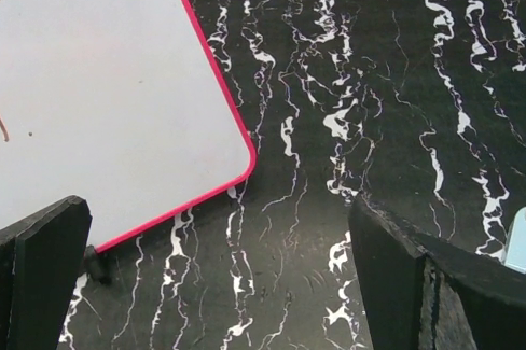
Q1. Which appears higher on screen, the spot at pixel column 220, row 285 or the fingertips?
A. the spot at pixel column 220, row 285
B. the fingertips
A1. B.

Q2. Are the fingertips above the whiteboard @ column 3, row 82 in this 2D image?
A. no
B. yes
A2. A.

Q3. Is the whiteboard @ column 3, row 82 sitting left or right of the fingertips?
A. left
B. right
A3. A.

